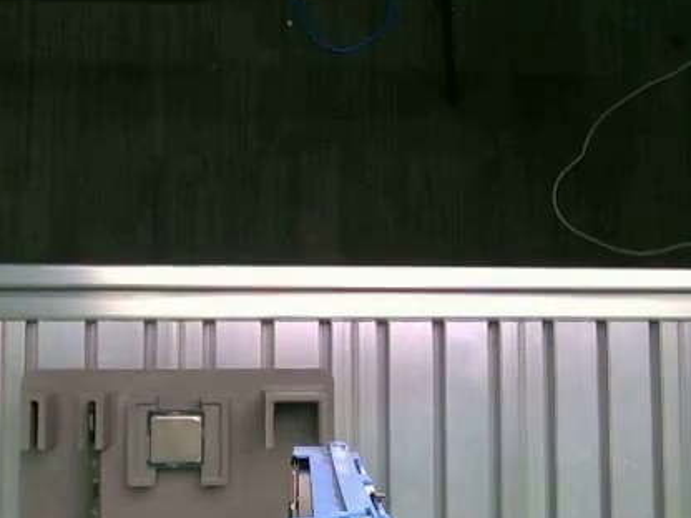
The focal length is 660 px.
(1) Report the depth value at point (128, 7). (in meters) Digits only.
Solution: 1.304
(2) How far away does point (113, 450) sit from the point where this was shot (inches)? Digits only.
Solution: 16.2
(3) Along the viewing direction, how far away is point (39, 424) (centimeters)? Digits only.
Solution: 39.2
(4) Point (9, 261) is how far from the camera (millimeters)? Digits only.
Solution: 1215
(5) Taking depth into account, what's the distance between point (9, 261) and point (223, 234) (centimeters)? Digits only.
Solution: 41.1
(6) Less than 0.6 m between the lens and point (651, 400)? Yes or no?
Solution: Yes
